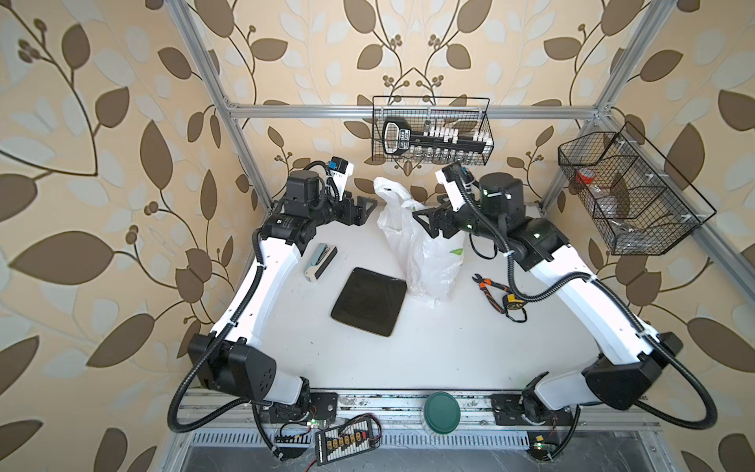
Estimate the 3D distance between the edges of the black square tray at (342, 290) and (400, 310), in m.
0.206
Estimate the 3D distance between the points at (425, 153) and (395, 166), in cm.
24.3
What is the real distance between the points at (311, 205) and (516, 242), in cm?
40.2
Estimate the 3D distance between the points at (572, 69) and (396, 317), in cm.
90.6
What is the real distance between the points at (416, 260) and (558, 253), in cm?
41.3
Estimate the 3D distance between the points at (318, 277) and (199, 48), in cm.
74.7
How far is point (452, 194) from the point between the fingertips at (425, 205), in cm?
8.3
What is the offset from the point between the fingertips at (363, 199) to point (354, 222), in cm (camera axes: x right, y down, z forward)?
-1.6, 6.2, -6.9
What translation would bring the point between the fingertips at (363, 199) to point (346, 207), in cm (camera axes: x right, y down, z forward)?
-3.0, 2.9, -9.8
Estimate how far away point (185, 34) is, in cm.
76.5
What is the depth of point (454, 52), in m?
0.819
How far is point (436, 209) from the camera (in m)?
0.577
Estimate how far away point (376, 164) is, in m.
1.124
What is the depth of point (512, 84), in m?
0.884
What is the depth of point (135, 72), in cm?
63.1
